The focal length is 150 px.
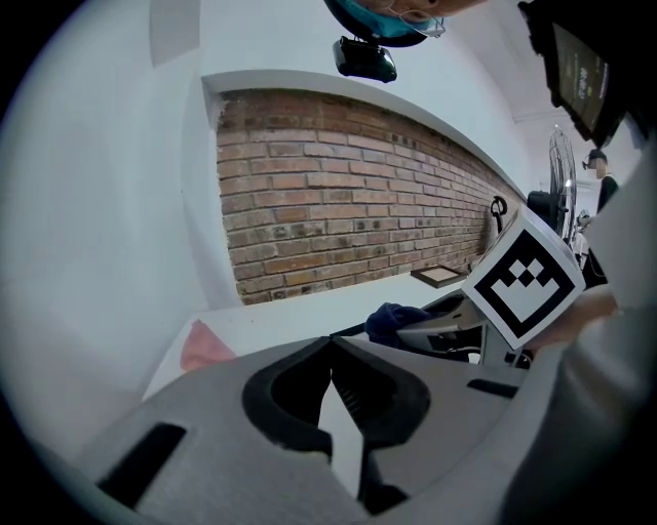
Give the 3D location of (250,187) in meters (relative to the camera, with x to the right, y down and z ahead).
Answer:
(-0.262, -0.250, 0.452)

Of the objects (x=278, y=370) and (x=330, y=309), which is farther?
(x=330, y=309)

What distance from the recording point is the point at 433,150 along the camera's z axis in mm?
674

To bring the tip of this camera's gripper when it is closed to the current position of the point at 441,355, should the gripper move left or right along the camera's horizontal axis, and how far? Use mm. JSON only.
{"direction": "right", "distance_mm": 107}

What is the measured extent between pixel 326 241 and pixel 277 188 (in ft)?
0.86

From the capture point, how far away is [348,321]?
0.913 ft

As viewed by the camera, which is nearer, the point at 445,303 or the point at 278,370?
the point at 278,370

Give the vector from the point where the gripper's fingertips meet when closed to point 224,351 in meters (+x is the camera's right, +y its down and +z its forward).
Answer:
(-0.168, 0.082, 0.079)

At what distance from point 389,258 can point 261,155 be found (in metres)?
0.69

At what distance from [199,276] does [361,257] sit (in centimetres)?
57.6

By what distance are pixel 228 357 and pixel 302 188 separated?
1.715ft

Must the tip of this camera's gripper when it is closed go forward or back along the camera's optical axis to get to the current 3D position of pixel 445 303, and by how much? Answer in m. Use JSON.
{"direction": "forward", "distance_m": 0.056}

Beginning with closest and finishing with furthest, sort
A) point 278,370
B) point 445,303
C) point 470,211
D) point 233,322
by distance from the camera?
point 278,370 → point 445,303 → point 233,322 → point 470,211

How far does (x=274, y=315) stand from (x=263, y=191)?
1.320ft

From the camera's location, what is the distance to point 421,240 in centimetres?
77.1

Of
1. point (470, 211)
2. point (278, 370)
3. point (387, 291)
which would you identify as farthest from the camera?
point (470, 211)

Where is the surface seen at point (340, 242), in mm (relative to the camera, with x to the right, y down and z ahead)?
(41, -78, 610)

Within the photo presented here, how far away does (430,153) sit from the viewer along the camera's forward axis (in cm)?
67.0

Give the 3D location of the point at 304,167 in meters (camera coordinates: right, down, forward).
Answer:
(-0.091, -0.336, 0.495)

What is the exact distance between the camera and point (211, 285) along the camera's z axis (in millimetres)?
351

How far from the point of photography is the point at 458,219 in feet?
2.86

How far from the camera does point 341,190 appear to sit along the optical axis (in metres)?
0.56

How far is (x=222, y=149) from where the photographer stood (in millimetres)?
384

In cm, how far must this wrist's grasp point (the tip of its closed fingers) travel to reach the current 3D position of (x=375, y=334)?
10.8

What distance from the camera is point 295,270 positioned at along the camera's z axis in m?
0.57

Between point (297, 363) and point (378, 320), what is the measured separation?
0.494 ft

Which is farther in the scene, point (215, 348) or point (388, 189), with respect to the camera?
point (388, 189)
